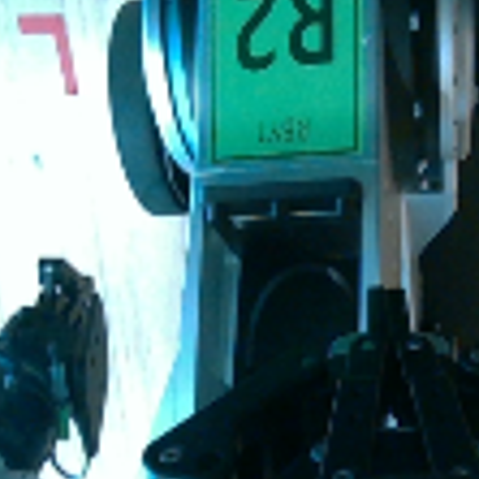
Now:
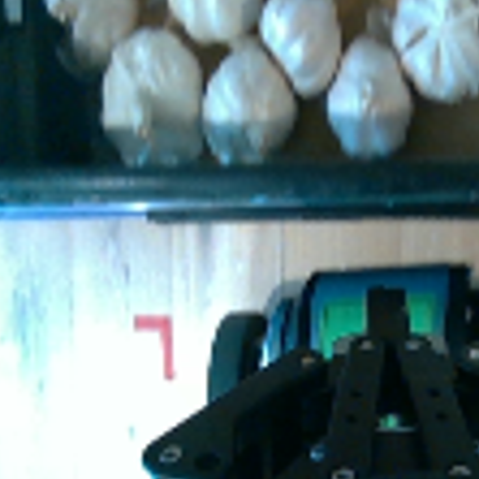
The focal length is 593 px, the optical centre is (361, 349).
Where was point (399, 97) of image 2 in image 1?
out of view
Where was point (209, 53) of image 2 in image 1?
out of view
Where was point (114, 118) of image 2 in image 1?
out of view
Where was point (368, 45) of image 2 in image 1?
out of view
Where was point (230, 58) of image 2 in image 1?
out of view
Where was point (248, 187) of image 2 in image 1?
out of view
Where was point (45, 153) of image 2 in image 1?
out of view
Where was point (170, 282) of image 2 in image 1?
out of view
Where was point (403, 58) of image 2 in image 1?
out of view
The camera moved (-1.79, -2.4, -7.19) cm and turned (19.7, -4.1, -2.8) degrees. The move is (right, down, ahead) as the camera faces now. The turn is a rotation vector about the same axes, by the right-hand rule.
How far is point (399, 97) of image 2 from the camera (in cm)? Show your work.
In image 1: out of view, so can't triangulate
Estimated depth: about 26.5 cm
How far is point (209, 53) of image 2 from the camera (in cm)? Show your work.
In image 1: out of view, so can't triangulate
Estimated depth: about 28.4 cm
